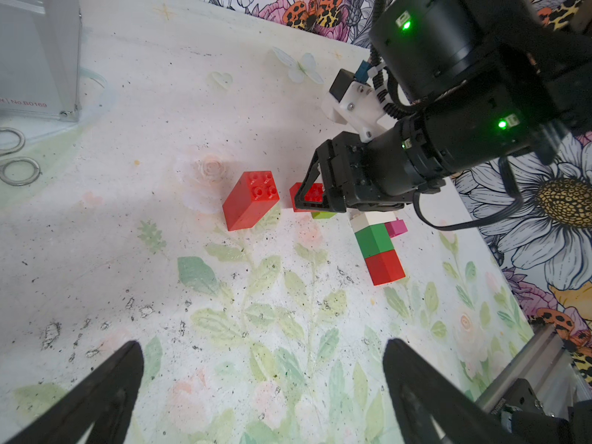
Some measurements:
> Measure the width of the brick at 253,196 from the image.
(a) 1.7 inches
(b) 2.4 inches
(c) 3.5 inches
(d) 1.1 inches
a
